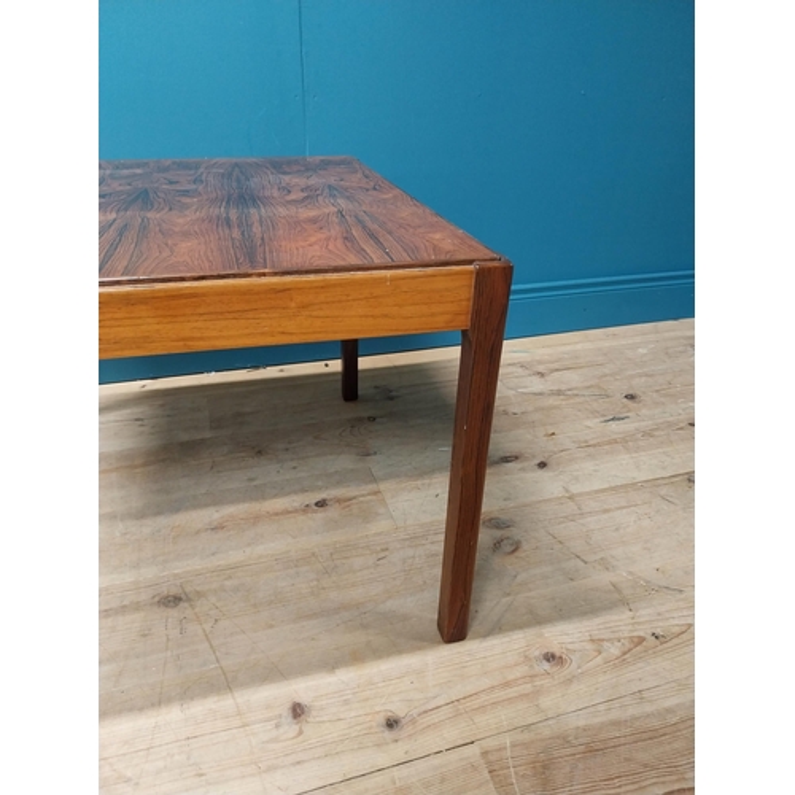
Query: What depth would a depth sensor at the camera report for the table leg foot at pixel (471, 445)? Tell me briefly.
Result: Along the camera's viewing axis, the table leg foot at pixel (471, 445) is 124.8 centimeters out.
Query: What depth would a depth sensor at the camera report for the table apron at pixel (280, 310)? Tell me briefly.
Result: Along the camera's viewing axis, the table apron at pixel (280, 310) is 112.9 centimeters out.
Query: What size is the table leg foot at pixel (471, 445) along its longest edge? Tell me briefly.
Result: The physical length of the table leg foot at pixel (471, 445) comes to roughly 44.9 centimeters.
